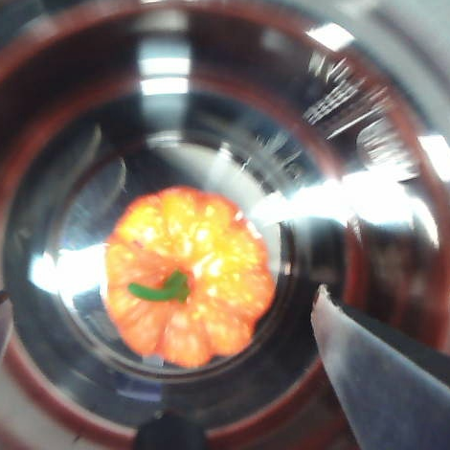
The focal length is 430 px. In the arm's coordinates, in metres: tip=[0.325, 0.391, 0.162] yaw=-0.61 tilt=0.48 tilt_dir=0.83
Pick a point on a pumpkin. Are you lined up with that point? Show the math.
Pumpkin: pixel (191, 275)
Spot straight below the gripper: (156, 294)
Offset right in the image ≈ 0.014 m
Offset up in the image ≈ 0.008 m
Image right, in the arm's axes = (cos(yaw), sin(yaw)) = (cos(-0.61), sin(-0.61)) = (0.820, -0.573)
Image up, in the arm's axes = (-sin(yaw), cos(yaw)) = (0.573, 0.820)
Move = offset right × image right + offset up × image up = 0.014 × (0.820, -0.573) + 0.008 × (0.573, 0.820) = (0.016, -0.001) m
New position = tip + move = (0.325, 0.391) + (0.016, -0.001) = (0.341, 0.390) m
Length of the move = √(0.016² + (-0.001)²) = 0.016 m
Lined up (within 0.02 m)? 0.016 < 0.02, so yes
